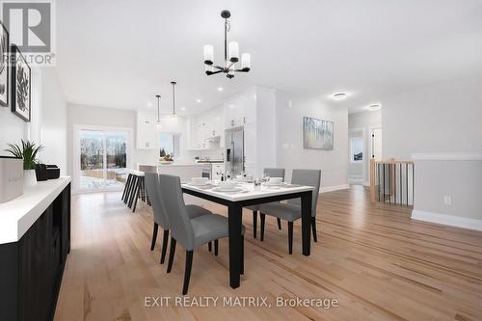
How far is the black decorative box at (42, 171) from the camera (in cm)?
190.0
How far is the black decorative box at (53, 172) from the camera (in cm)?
217.0
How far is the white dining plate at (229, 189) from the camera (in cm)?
198.3
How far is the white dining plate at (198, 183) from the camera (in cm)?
230.7
